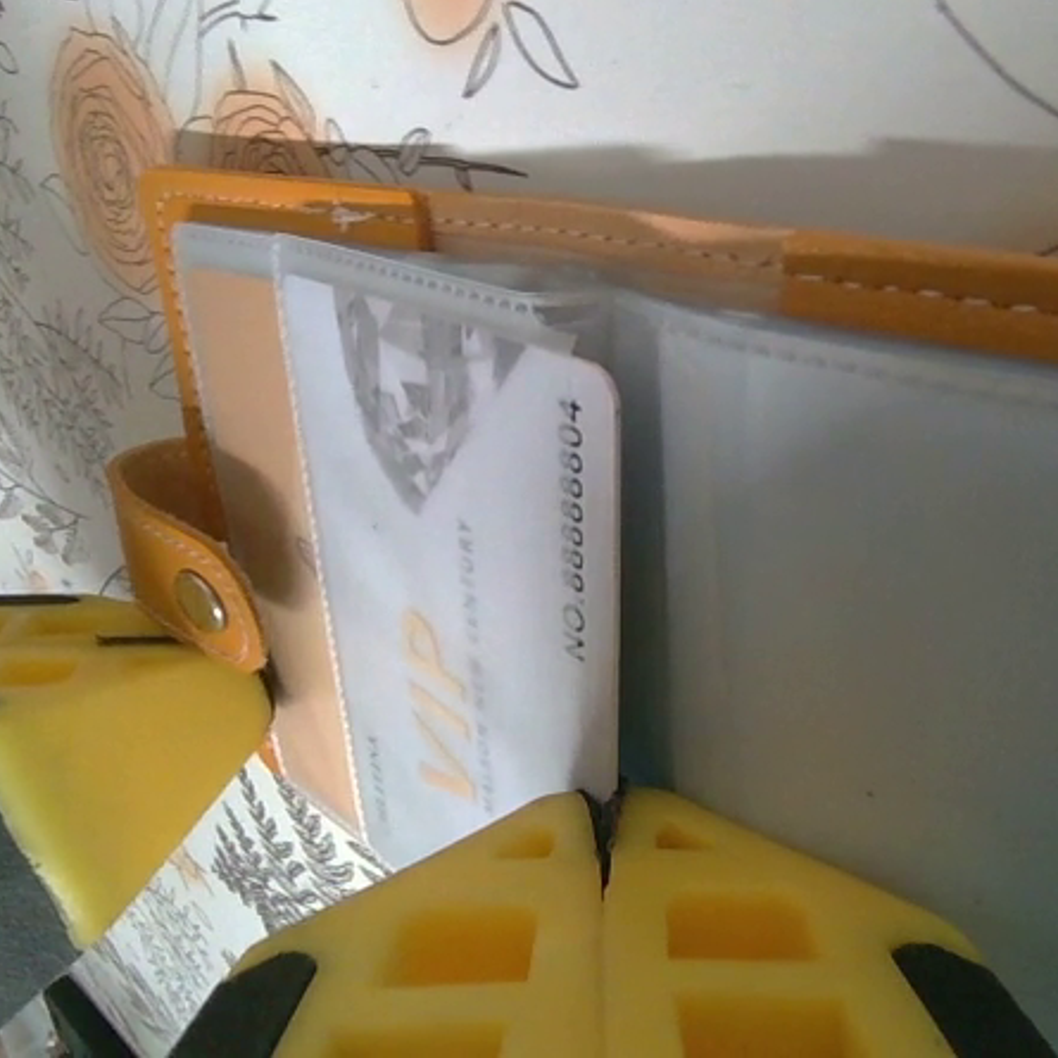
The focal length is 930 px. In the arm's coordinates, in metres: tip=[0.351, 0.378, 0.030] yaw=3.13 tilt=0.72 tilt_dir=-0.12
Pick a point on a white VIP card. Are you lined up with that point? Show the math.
White VIP card: at (455, 559)
Spot straight below the gripper: (686, 768)
Offset right in the picture ≈ -0.017 m
Offset up in the picture ≈ 0.026 m
Picture right, in the arm's axes = (cos(yaw), sin(yaw)) = (cos(3.13), sin(3.13)) = (-1.000, 0.012)
Picture up, in the arm's axes = (-sin(yaw), cos(yaw)) = (-0.012, -1.000)
Move = offset right × picture right + offset up × picture up = -0.017 × (-1.000, 0.012) + 0.026 × (-0.012, -1.000) = (0.017, -0.026) m
Target = tip + move = (0.351, 0.378) + (0.017, -0.026) = (0.368, 0.352) m
Distance to move = √(0.017² + (-0.026)²) = 0.031 m
Lined up (within 0.02 m)? 0.031 ≥ 0.02, so no
